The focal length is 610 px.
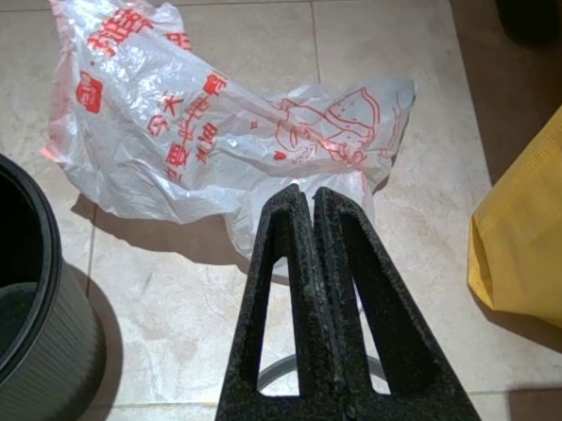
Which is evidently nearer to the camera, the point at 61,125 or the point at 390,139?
the point at 61,125

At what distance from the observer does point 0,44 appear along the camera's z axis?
87.2 cm

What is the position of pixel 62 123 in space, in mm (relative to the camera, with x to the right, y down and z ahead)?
(-230, -91, 632)

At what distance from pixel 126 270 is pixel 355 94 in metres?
0.363

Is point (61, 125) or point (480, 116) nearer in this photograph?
point (61, 125)

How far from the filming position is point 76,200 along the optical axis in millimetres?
777

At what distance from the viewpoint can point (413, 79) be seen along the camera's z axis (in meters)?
0.860

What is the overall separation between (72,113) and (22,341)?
0.266 meters

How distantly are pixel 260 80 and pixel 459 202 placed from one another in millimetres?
318

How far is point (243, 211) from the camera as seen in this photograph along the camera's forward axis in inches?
25.17

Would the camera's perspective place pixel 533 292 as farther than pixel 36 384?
Yes

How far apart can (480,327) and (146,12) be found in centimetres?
51.0

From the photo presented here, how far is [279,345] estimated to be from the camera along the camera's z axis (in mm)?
697

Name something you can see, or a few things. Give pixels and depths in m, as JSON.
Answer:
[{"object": "full trash bag", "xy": [197, 135], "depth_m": 0.616}]

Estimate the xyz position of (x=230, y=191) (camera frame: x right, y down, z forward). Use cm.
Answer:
(-5.4, -2.0, 64.1)

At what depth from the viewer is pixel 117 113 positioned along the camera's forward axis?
0.596m

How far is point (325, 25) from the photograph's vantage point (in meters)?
0.900

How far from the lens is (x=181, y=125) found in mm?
603
